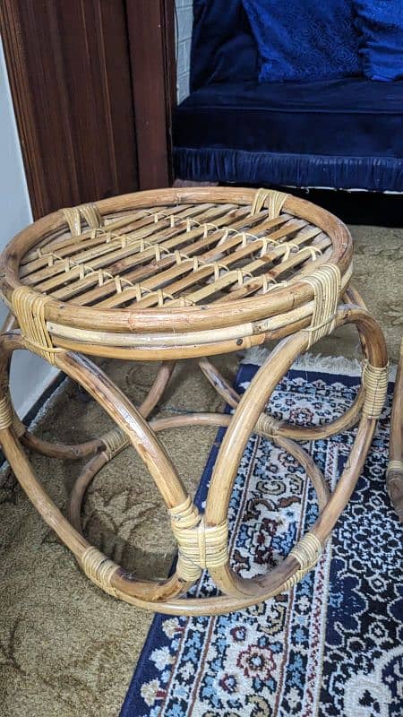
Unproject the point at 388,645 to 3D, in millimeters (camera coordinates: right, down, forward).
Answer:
(198, 304, 644)

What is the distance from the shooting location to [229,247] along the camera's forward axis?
2.33ft

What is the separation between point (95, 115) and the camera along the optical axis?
45.1 inches

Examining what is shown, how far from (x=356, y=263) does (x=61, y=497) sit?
3.17 ft

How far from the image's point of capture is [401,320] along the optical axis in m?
1.25

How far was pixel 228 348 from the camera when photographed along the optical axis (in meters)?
0.55

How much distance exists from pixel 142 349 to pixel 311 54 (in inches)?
55.8

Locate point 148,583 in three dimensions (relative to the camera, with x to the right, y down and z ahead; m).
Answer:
(-0.06, 0.23, 0.64)

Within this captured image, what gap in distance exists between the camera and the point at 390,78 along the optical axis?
5.33 feet

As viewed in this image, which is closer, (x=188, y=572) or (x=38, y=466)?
(x=188, y=572)

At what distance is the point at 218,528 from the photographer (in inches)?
22.2

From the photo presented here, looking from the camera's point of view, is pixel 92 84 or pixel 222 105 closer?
pixel 92 84

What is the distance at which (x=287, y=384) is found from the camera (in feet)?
3.49

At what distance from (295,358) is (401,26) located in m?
1.36

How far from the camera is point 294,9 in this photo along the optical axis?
1601mm

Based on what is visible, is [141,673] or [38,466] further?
[38,466]

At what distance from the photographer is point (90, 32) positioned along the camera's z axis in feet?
3.58

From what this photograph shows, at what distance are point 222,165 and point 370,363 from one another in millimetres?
921

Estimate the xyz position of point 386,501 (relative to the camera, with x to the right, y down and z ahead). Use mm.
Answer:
(249, 192, 818)

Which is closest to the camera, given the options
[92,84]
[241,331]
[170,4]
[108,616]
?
[241,331]

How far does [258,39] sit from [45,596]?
4.97 ft

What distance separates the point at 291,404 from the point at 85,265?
0.48m

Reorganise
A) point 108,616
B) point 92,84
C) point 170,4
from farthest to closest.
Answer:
point 170,4 > point 92,84 > point 108,616
